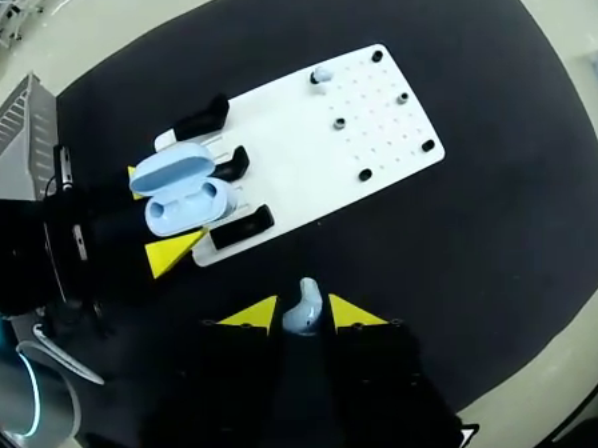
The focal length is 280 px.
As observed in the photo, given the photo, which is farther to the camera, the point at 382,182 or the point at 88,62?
the point at 88,62

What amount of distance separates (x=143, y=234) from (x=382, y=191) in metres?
0.225

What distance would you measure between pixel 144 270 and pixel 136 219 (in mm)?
29

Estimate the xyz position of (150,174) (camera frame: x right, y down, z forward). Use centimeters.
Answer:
(-7.3, -2.3, 12.3)

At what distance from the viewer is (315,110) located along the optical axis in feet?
0.925

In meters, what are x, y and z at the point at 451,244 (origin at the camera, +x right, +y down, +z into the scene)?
(0.166, 0.026, 0.277)

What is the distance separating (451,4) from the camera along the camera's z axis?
28.2 cm

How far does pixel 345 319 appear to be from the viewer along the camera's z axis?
0.095 metres

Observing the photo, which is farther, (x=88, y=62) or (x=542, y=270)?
(x=88, y=62)

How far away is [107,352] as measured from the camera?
0.957 feet

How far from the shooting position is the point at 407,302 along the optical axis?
0.278 meters

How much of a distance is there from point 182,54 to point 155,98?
0.225 ft

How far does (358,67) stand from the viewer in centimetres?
28.1

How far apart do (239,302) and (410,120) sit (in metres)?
0.268

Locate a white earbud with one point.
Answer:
[299, 319]

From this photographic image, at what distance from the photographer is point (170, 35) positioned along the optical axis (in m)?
0.296

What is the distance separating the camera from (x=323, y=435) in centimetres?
28.0
